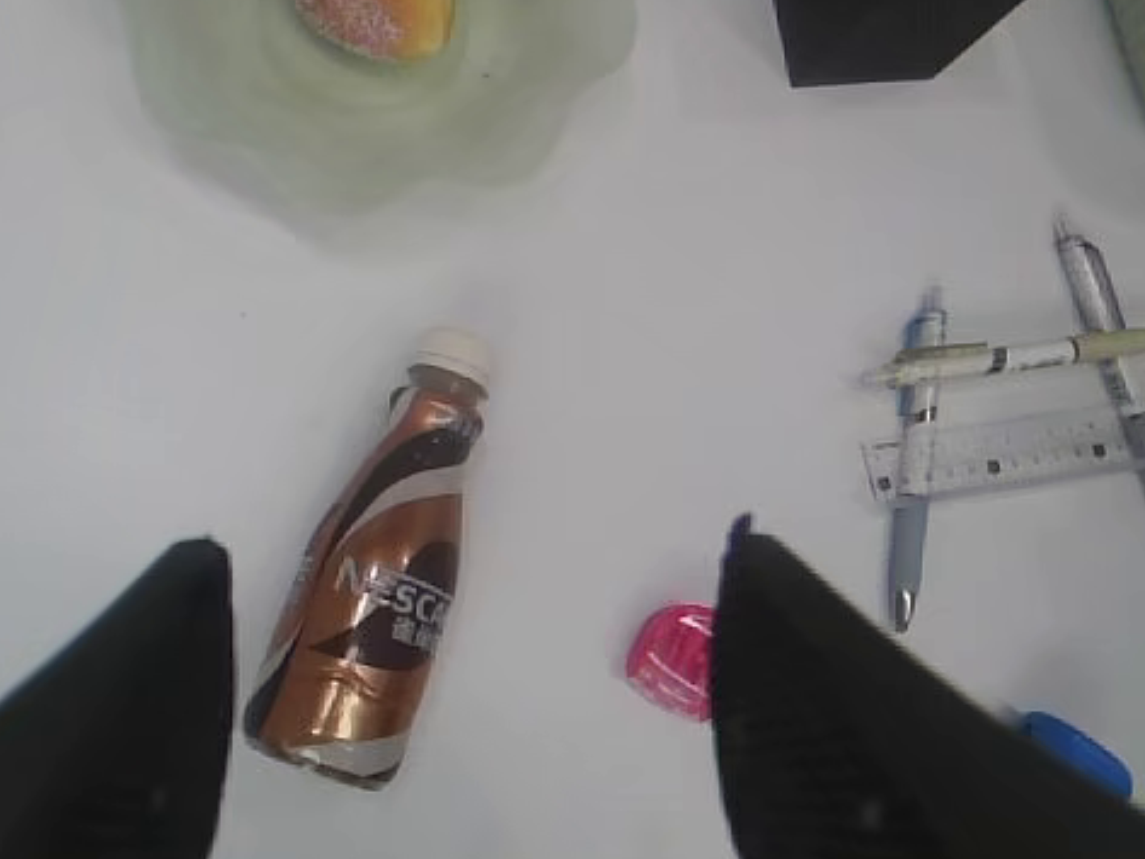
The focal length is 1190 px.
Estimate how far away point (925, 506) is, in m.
0.50
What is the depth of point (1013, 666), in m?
0.49
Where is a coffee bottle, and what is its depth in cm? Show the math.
Pixel: (381, 603)
Edges: (310, 770), (465, 350)
Size in the image = √((465 - 310)² + (770 - 350)²) = 448 px
Real size ≈ 15.7 cm
Depth = focal length · real size / size in the image = 1190 · 15.7 / 448 = 41.7 cm
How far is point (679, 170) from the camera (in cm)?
53.1
